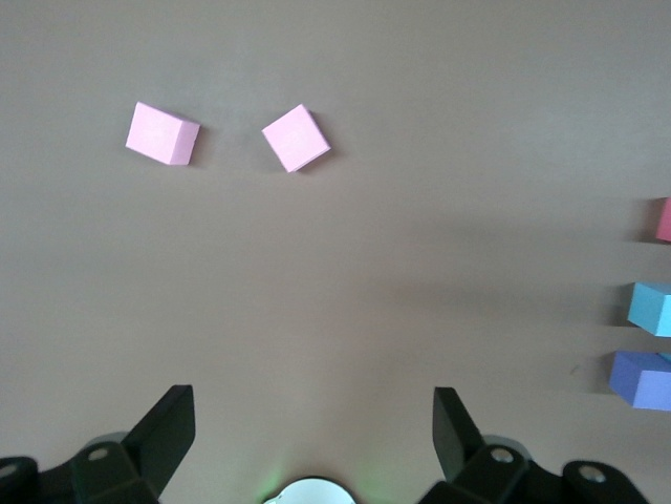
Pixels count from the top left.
Q1. Please determine how far apart the spot at pixel (318,113) and the spot at pixel (392,357) are.
A) 0.177 metres
B) 0.384 metres
A1. B) 0.384 metres

Q2. need distance the spot at pixel (652,443) to the spot at pixel (587,410)
A) 0.032 metres
B) 0.063 metres
C) 0.016 metres
D) 0.122 metres
A2. D) 0.122 metres

Q3. How far would I have to move to get from the spot at pixel (202,323) to the spot at pixel (87,479) in a straight line?
A) 0.911 metres
B) 0.579 metres
C) 0.368 metres
A3. B) 0.579 metres

